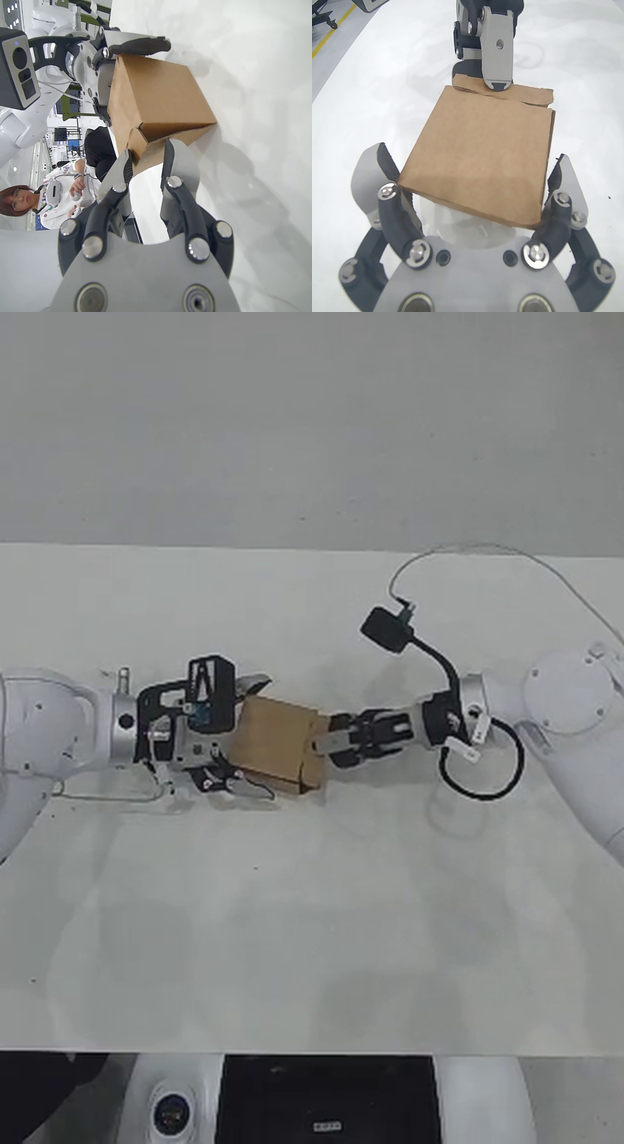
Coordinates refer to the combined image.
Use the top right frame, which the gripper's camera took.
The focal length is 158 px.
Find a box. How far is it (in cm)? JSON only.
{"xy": [482, 156], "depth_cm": 10.0}
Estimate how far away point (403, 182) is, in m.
0.086
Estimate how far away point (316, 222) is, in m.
0.152
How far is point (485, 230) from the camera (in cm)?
14.6
